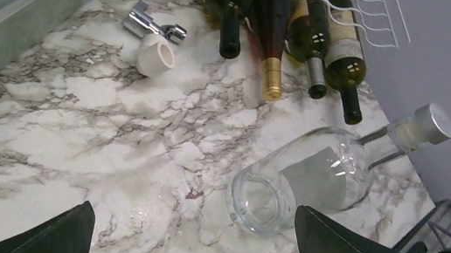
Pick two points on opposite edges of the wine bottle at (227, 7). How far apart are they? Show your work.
Physical size ≈ 6.6 cm
Edges: (206, 7), (250, 7)
Size in pixels = 250 - 206 = 44 px
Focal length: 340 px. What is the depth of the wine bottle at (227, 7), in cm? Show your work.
Depth = focal length · physical size / size in pixels = 340 · 6.6 / 44 = 51.0 cm
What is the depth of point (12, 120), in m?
0.33
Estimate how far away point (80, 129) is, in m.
0.36
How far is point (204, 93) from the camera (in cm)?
48.4
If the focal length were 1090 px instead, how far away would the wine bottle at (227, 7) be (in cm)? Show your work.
Depth = focal length · physical size / size in pixels = 1090 · 6.6 / 44 = 163.5 cm
